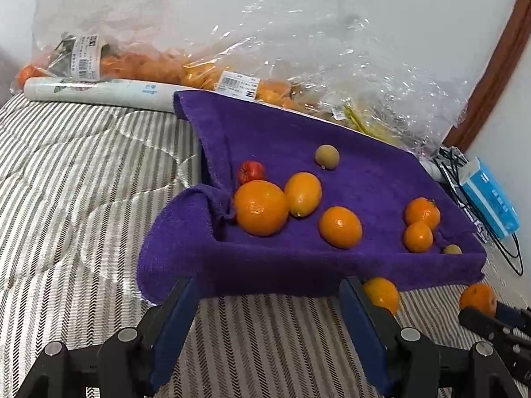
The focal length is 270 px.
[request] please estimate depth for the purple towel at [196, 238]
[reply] 14.1 cm.
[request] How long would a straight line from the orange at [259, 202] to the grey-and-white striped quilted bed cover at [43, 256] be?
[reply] Best guess: 15.4 cm.
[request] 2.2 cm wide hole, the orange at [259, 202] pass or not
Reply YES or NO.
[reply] NO
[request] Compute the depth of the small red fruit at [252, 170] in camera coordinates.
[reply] Maybe 22.2 cm.
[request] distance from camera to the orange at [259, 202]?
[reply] Approximately 18.6 cm.
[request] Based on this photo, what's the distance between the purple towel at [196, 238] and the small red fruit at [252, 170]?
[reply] Looks like 9.8 cm.
